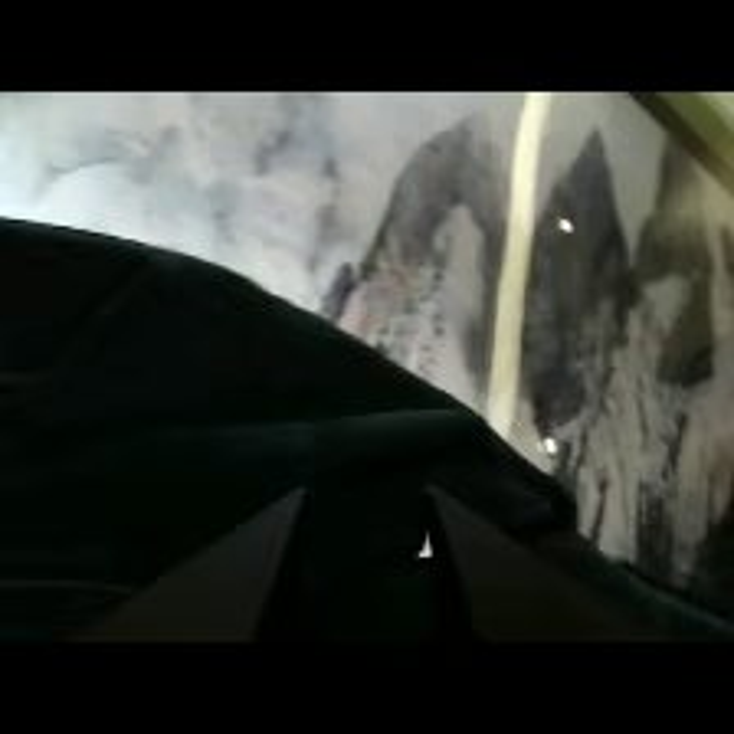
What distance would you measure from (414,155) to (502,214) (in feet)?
0.337

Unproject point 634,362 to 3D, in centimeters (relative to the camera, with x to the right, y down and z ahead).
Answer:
(27.4, -1.8, 74.5)

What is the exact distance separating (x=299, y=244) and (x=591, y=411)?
1.040 feet

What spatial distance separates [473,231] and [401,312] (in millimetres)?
123

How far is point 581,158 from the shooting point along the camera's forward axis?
0.774 m

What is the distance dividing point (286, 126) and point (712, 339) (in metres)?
0.560

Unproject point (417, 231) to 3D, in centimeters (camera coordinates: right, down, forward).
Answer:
(5.5, -11.3, 59.2)

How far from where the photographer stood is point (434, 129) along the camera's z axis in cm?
63.5

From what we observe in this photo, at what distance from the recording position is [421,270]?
58.4 cm

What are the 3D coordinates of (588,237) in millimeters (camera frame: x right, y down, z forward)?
(230, -136, 744)

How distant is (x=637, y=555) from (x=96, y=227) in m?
0.511

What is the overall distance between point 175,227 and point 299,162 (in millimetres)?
115

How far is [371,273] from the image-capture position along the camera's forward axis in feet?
1.804

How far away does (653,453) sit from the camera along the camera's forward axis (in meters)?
0.731

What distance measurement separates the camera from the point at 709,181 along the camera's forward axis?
0.951m

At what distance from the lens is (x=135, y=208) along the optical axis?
448 mm

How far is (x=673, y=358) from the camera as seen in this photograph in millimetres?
793

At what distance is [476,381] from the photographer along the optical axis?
594 millimetres

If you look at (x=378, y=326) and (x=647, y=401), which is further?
(x=647, y=401)

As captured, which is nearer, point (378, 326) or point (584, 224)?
point (378, 326)
